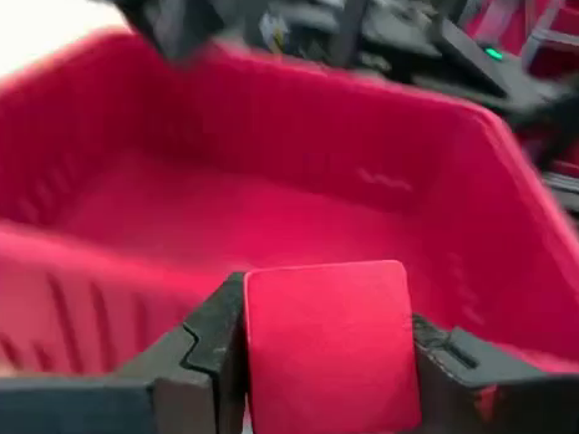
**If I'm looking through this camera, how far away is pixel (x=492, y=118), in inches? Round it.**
22 in

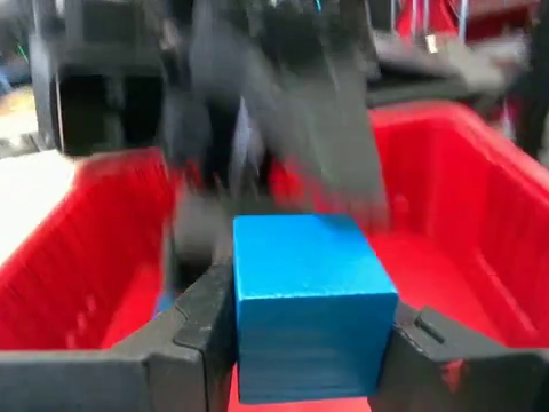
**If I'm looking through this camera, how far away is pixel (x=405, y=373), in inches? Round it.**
3 in

